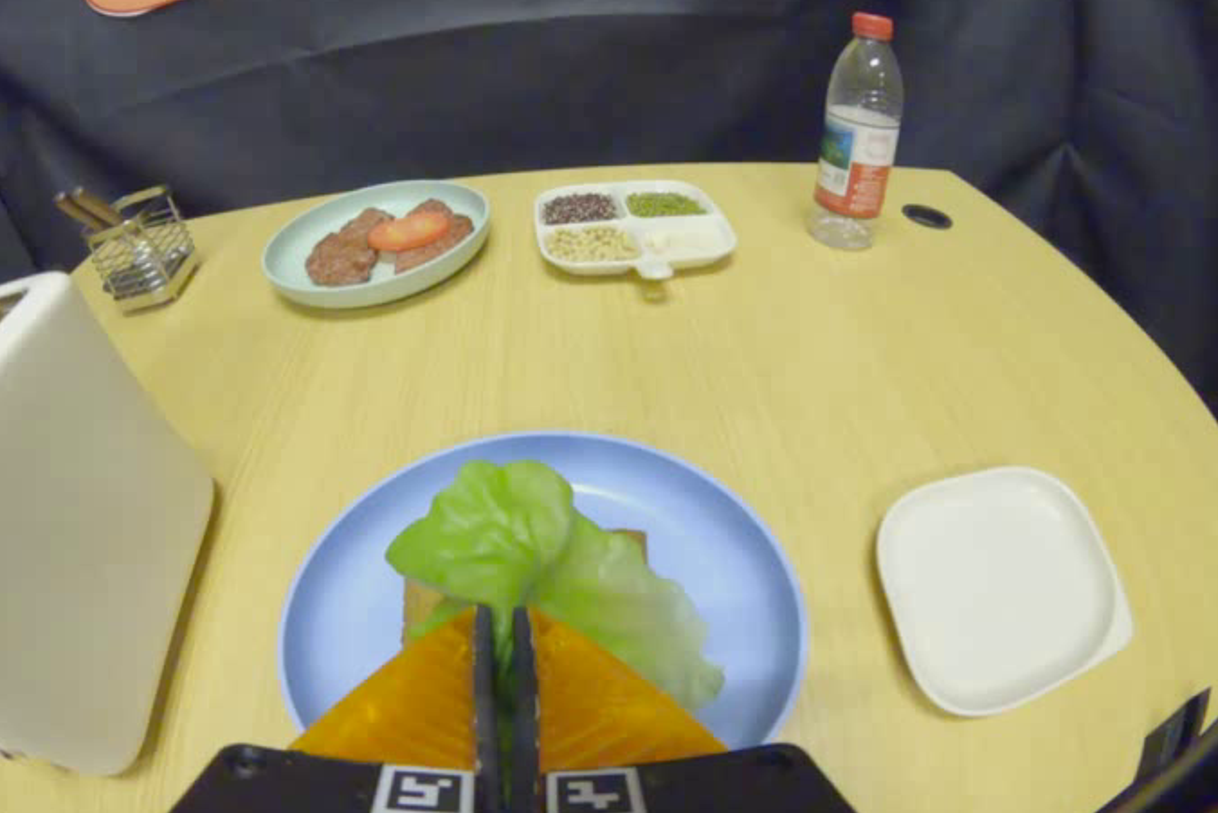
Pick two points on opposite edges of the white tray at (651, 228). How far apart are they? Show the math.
True size ≈ 16.9 cm
Edge pixels: (536, 229), (732, 229)
Apparent size = 732 − 536 = 196 px
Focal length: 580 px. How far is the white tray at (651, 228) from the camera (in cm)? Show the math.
Distance from the camera = focal length × true size ÷ apparent size = 580 × 16.9 ÷ 196 = 50.0 cm
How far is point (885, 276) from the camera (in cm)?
41.5
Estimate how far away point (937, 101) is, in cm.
62.8
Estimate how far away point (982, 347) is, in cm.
33.3
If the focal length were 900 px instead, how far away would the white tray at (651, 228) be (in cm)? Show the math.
Distance from the camera = focal length × true size ÷ apparent size = 900 × 16.9 ÷ 196 = 77.6 cm
